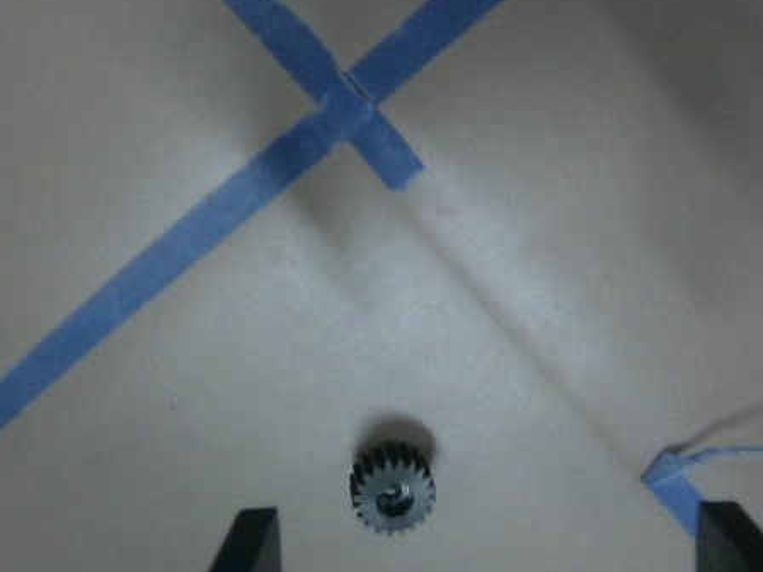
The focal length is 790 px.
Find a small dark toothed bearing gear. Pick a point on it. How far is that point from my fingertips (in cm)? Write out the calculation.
Where the fingertips would meet: pixel (484, 532), depth: about 16.0 cm
Small dark toothed bearing gear: pixel (394, 492), depth: about 21.2 cm
Ahead = object depth - fingertip depth = 21.2 - 16.0 = 5.2 cm
Right of the fingertips: about -2.0 cm
Down from the fingertips: about 0.8 cm
Straight-line distance = sqrt(ahead^2 + right^2 + down^2) = sqrt(5.2^2 + (-2.0)^2 + 0.8^2) = 5.6 cm
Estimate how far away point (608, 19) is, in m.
0.168
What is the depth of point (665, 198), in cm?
18.4
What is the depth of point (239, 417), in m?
0.210
